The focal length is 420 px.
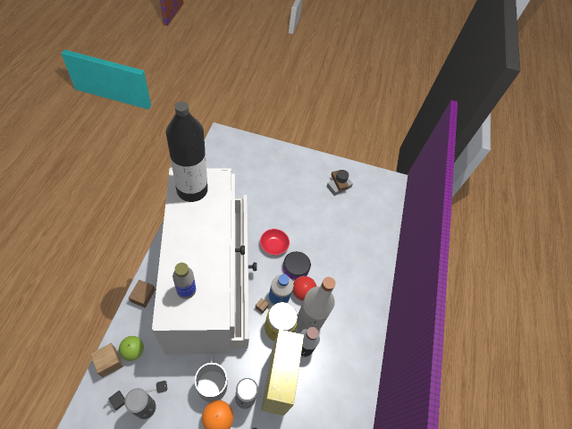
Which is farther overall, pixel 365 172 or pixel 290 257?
pixel 365 172

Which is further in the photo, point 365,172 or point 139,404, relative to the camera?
point 365,172

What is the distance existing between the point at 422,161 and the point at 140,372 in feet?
3.550

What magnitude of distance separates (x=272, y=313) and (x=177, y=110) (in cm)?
57.6

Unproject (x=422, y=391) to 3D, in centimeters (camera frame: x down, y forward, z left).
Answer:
(35.5, 85.3, -27.3)

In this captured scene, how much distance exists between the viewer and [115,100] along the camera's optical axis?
250.1 centimetres

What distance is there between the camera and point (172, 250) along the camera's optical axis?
1052 millimetres

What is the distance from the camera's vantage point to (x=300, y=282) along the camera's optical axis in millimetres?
1218

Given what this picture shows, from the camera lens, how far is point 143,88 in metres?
2.353

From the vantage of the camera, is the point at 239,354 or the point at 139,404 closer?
the point at 139,404

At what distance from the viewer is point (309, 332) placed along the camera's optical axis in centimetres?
105.9

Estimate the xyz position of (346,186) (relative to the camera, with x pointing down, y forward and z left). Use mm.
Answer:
(-98, 1457, -208)

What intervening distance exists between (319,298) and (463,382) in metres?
1.202

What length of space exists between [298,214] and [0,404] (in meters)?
1.394

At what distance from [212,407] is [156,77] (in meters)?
2.234

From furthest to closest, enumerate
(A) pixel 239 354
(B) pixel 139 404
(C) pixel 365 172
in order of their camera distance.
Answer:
(C) pixel 365 172 → (A) pixel 239 354 → (B) pixel 139 404

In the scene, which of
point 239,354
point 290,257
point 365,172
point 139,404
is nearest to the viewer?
point 139,404

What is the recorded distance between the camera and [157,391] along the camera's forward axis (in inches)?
42.19

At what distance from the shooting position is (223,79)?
271.1 cm

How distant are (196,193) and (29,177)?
1533 mm

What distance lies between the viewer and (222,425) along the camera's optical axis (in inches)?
39.13

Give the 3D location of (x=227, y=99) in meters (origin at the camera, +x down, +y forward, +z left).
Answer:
(-0.727, 2.617, 0.372)

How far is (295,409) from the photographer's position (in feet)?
3.594
